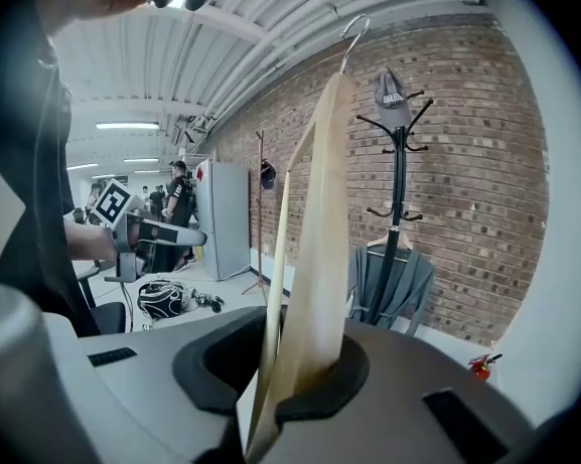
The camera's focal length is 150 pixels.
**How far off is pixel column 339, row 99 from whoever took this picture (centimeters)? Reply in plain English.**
Pixel column 339, row 99 is at a depth of 8.7 cm.

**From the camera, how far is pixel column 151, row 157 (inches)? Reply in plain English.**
The distance from the camera to pixel column 151, row 157 is 133.1 in.

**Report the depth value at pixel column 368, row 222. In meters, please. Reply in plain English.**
The z-distance from the camera to pixel column 368, row 222 is 1.024 m.

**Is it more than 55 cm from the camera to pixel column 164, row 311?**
yes

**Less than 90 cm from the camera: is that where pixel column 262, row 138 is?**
no

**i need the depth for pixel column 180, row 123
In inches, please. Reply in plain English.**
The distance between the lens and pixel column 180, row 123 is 95.6 in.

